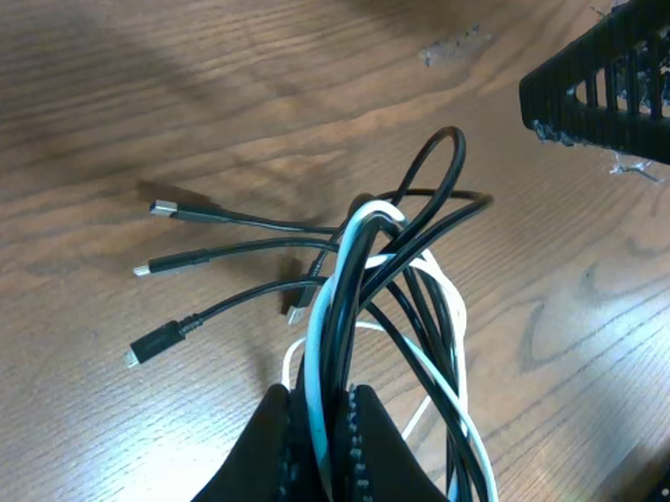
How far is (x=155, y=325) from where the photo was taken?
0.261m

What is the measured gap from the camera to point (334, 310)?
100 millimetres

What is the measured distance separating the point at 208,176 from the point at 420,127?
169 mm

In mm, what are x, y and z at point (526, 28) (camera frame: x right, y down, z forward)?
(175, -203, 415)

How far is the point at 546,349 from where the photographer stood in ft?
1.256

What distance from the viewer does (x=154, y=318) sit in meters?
0.261

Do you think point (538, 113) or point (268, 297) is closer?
point (538, 113)

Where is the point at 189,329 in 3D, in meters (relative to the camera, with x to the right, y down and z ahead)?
(-0.087, 0.047, 0.268)

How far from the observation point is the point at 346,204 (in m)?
0.320

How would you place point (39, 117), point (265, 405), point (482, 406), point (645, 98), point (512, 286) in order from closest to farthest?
point (265, 405) < point (645, 98) < point (39, 117) < point (482, 406) < point (512, 286)

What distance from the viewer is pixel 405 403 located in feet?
1.060

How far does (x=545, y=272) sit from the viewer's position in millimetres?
391

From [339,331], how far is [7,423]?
0.739 feet

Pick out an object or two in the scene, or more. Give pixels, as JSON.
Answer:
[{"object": "white cord", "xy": [314, 352]}]

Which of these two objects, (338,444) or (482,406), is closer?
(338,444)

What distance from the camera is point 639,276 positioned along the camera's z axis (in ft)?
1.450

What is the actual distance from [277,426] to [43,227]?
23.0 centimetres

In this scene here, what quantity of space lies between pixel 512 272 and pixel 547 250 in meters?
0.046
